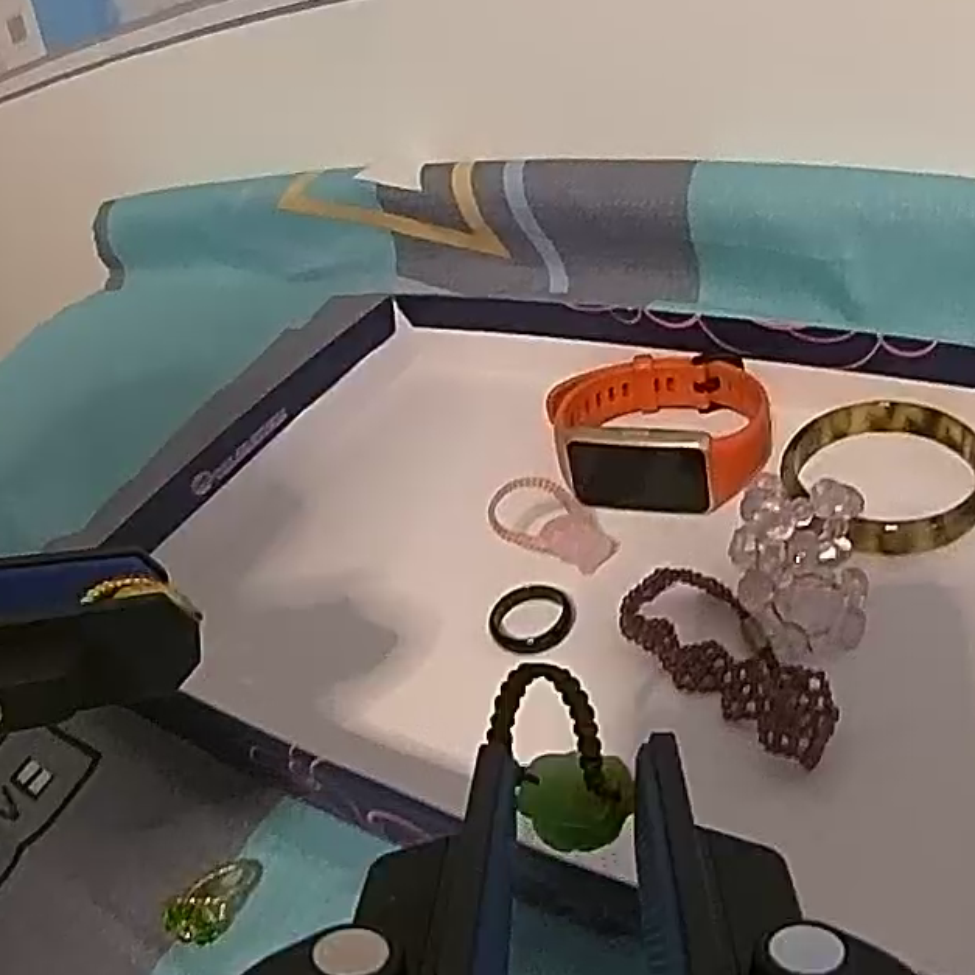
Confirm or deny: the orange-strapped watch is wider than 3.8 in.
no
